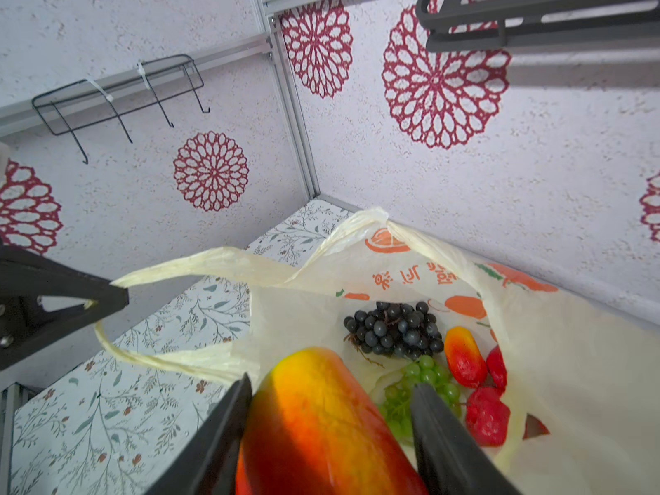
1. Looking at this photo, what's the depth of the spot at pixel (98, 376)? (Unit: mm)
That's 502 millimetres.
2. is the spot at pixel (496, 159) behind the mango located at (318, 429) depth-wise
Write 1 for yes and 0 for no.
1
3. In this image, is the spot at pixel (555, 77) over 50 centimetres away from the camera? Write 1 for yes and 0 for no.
0
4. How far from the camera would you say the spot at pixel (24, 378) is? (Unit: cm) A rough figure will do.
Estimated at 54 centimetres.
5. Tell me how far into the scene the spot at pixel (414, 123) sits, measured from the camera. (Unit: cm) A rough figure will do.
Somewhere near 50 centimetres.
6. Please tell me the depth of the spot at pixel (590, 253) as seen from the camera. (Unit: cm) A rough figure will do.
Depth: 41 centimetres.
